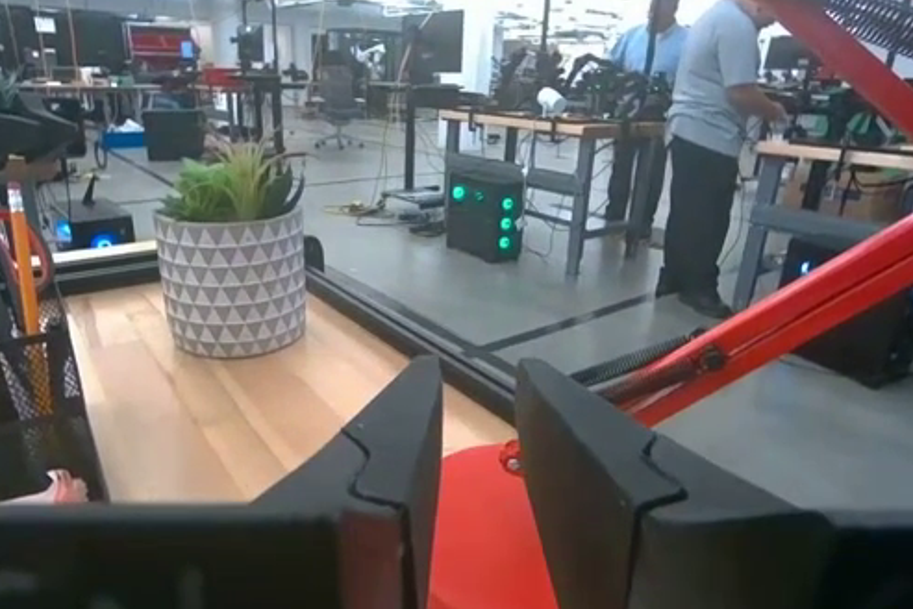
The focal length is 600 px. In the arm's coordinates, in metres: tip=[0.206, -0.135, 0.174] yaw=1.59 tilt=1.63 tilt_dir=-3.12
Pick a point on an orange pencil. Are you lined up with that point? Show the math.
Orange pencil: pixel (23, 247)
Going straight down, the gripper lands: below the image
Offset right in the image ≈ -0.266 m
Offset up in the image ≈ 0.270 m
Image right, in the arm's axes = (cos(yaw), sin(yaw)) = (cos(1.59), sin(1.59)) = (-0.019, 1.000)
Image up, in the arm's axes = (-sin(yaw), cos(yaw)) = (-1.000, -0.019)
Move = offset right × image right + offset up × image up = -0.266 × (-0.019, 1.000) + 0.270 × (-1.000, -0.019) = (-0.265, -0.271) m
Target = tip + move = (0.206, -0.135) + (-0.265, -0.271) = (-0.059, -0.406) m
Length of the move = √((-0.265)² + (-0.271)²) = 0.379 m
Lined up (within 0.02 m)? 0.379 ≥ 0.02, so no
